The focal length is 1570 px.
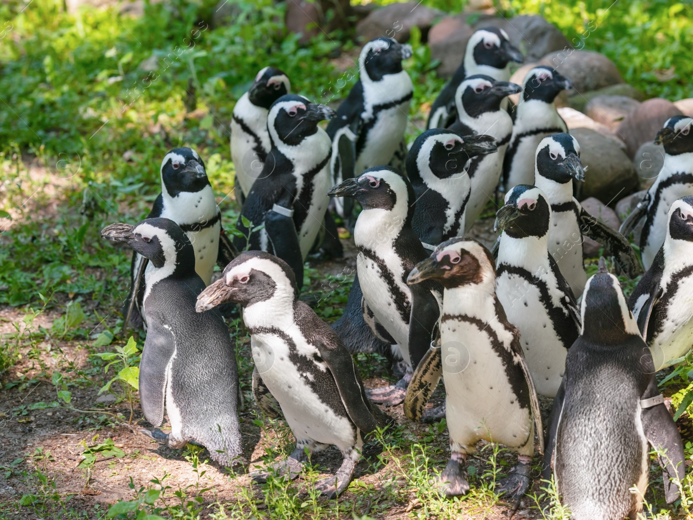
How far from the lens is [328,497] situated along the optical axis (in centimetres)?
642

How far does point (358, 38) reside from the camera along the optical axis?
17.7 metres

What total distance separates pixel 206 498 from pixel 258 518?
49 centimetres

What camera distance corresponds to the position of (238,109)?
11.2 metres

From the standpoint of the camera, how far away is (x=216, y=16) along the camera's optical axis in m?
19.0

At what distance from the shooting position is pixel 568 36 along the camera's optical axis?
16782 mm

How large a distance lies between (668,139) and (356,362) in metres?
2.15

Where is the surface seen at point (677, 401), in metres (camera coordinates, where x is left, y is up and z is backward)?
(-1.47, -0.63, -6.96)

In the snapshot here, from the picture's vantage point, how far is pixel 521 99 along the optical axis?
10.9 m

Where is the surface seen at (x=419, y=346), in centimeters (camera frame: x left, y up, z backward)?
(-34, -41, -733)

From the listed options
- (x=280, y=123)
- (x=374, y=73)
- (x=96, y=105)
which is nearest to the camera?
(x=280, y=123)

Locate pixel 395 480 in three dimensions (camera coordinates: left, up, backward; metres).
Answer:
(-0.20, -0.91, -6.45)

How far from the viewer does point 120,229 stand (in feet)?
24.9

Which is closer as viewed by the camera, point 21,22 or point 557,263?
point 557,263

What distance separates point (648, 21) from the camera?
17167 mm

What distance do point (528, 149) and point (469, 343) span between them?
15.8 feet

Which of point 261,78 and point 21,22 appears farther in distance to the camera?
point 21,22

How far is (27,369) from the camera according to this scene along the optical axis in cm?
853

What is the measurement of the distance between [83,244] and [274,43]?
651 centimetres

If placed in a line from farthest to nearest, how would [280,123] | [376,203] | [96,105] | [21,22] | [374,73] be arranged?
[21,22] > [96,105] > [374,73] > [280,123] > [376,203]

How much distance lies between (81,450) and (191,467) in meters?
0.60

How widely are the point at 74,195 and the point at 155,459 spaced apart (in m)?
5.97
